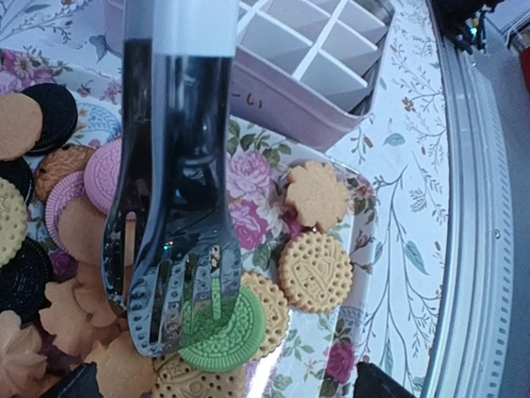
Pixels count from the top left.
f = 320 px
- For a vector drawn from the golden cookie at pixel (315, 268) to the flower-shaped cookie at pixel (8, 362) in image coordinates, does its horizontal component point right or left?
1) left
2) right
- 1
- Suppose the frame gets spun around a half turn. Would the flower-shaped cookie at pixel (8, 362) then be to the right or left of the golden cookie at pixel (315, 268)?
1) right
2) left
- 1
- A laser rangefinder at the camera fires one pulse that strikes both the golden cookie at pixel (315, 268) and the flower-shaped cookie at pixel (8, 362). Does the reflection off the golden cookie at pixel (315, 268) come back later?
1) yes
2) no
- 1
